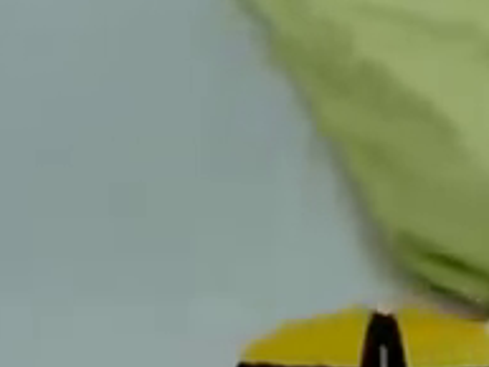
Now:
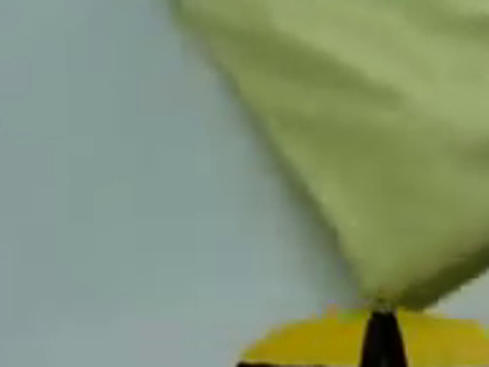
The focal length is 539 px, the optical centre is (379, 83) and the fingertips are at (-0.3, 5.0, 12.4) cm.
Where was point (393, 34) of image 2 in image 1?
[462, 71]
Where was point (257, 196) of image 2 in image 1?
[326, 214]
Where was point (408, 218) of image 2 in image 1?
[466, 247]
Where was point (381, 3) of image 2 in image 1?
[452, 41]
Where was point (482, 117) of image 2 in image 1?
out of view
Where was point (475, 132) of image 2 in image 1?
out of view
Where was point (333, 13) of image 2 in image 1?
[408, 48]
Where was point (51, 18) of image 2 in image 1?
[139, 28]
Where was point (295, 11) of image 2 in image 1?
[374, 42]
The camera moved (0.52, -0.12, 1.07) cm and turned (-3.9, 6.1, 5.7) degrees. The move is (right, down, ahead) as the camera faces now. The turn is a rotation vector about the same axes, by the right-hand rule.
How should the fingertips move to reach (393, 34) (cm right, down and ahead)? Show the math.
In image 1: (462, 71)
Lens distortion: small
Without the rotation = (462, 71) rotated by (3.9, -6.1, -5.7) degrees = (401, 29)
Disparity in x = 401 - 393 = 8 px, too small to triangulate
Depth by eye ≈ 19.6 cm
Right of the camera = (x - centre x) × depth / focal length = (393 - 379) × 19.6 / 539 = 0.5 cm
Down from the camera = (y - centre y) × depth / focal length = (34 - 83) × 19.6 / 539 = -1.8 cm
From the fingertips = (right, down, depth) - fingertips = (0.5, -1.8, 19.6) - (-0.3, 5.0, 12.4) = (0.8, -6.8, 7.2) cm
Between the fingers? no
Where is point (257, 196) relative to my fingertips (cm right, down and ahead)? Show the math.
In image 1: (326, 214)
Lens distortion: too large to triangulate
Depth by eye ≈ 14.3 cm
Right of the camera ≈ -3.4 cm
Down from the camera ≈ 3.1 cm
From the fingertips = (right, down, depth) - fingertips = (-3.4, 3.1, 14.3) - (-0.3, 5.0, 12.4) = (-3.1, -1.9, 1.9) cm
Between the fingers? no
